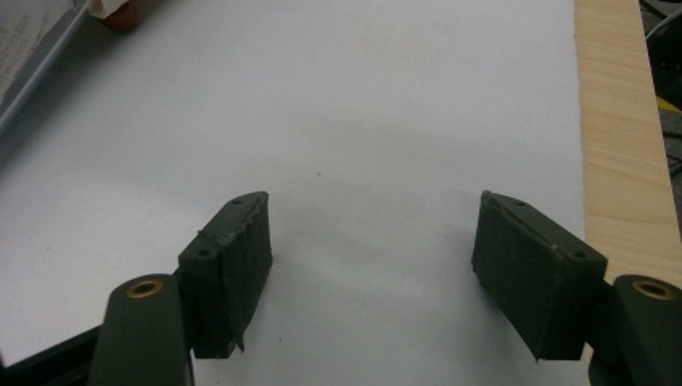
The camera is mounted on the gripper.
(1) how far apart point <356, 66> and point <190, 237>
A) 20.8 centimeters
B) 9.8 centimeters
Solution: B) 9.8 centimeters
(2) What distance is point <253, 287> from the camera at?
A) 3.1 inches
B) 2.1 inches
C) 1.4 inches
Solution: A) 3.1 inches
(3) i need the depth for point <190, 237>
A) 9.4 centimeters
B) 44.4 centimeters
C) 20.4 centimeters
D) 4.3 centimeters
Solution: A) 9.4 centimeters
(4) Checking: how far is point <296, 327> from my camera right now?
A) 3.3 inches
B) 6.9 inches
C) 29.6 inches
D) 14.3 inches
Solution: A) 3.3 inches
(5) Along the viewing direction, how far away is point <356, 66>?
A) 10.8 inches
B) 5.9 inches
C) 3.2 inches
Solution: B) 5.9 inches
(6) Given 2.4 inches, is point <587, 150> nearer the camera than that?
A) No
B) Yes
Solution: A) No
